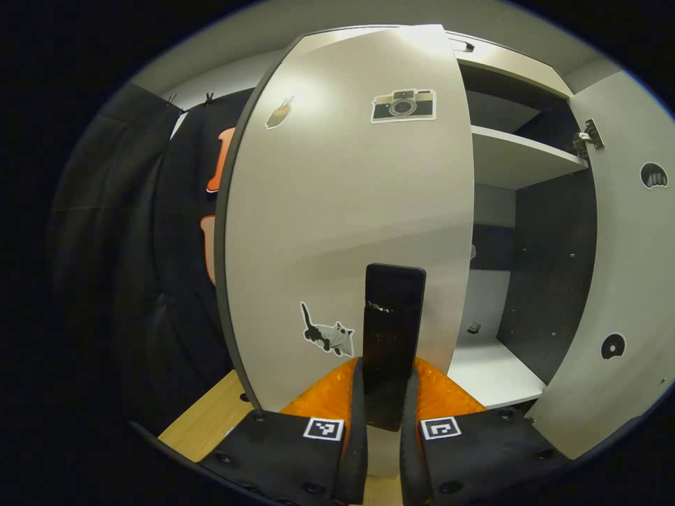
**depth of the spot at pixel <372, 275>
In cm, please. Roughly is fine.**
10 cm

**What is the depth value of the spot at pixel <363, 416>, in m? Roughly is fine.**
0.07 m

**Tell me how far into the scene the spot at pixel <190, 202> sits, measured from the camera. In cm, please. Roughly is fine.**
19 cm

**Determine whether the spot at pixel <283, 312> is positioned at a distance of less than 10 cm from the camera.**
Nope

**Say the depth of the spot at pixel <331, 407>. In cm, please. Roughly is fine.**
7 cm

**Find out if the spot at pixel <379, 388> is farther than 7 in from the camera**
Nope

